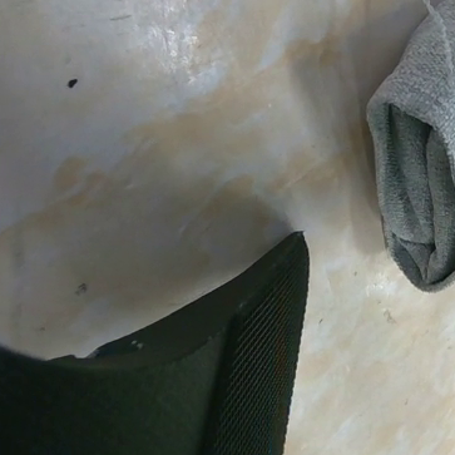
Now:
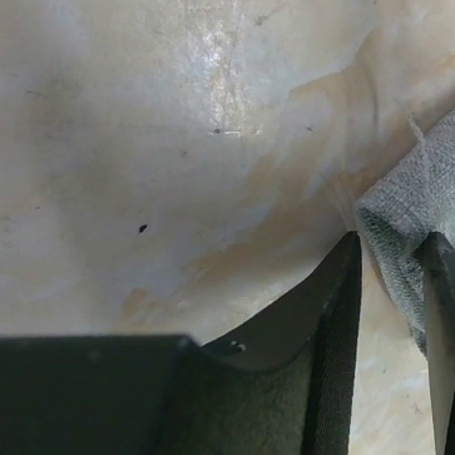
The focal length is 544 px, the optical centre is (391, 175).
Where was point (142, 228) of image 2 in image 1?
[71, 83]
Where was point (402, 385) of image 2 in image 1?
[374, 290]
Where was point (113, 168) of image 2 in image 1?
[29, 3]
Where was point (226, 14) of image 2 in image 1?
out of view
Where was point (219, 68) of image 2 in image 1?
out of view
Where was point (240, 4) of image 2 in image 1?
out of view
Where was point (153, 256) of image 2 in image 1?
[88, 119]
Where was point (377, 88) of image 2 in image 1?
out of view
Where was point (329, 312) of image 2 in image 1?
on the gripper
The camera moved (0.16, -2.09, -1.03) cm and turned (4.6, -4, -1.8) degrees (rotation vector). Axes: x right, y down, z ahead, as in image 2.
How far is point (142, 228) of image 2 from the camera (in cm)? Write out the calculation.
Match in image 1: (71, 83)
Lens distortion: small
With the camera's turn undone = (71, 83) rotated by (-4.6, 4, 1.8) degrees = (125, 121)
Parallax in y = 121 - 228 = -107 px
Pixels from centre = 121 - 175 = -54 px
Depth = (focal length * move down - pixels from centre * move ahead) / parallax = (544 * (-2.09) - (-54) * (-1.03)) / (-107) = (-1136.96 - 55.62) / (-107) = -1192.58 / (-107) = 11.1 cm
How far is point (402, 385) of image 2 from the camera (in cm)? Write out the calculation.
Match in image 1: (374, 290)
Lens distortion: small
With the camera's turn undone = (374, 290) rotated by (-4.6, 4, 1.8) degrees = (408, 337)
Parallax in y = 337 - 385 = -48 px
Pixels from centre = 337 - 175 = 162 px
Depth = (focal length * move down - pixels from centre * move ahead) / parallax = (544 * (-2.09) - 162 * (-1.03)) / (-48) = (-1136.96 - (-166.86)) / (-48) = -970.1 / (-48) = 20.2 cm
